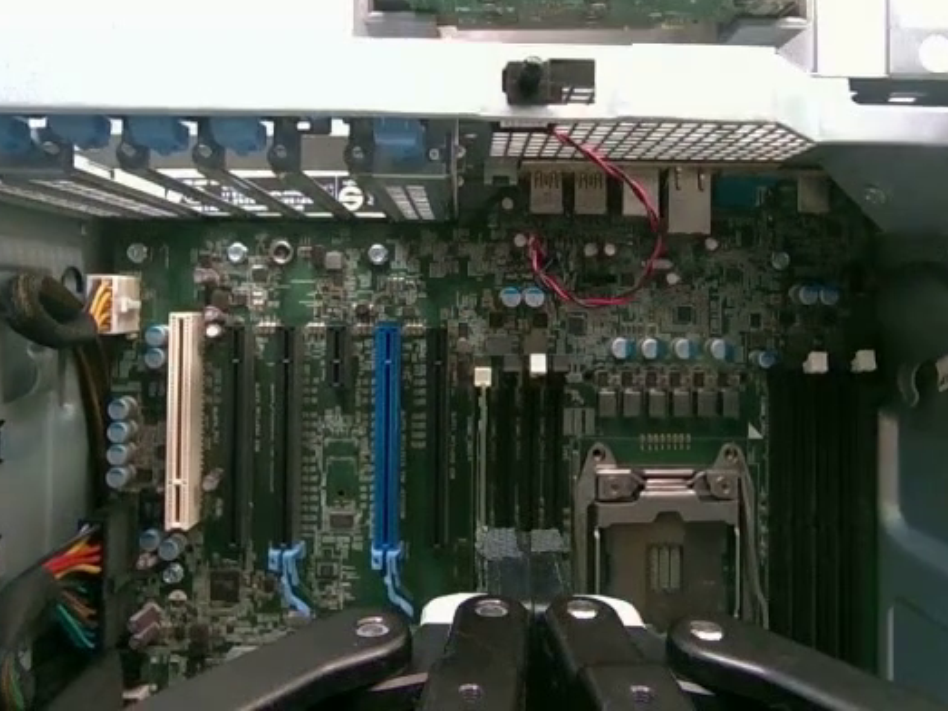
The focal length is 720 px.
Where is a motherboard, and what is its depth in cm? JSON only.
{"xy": [365, 416], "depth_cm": 29.8}
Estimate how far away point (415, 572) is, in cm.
29.5
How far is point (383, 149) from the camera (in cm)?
19.1
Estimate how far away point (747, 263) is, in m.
0.305
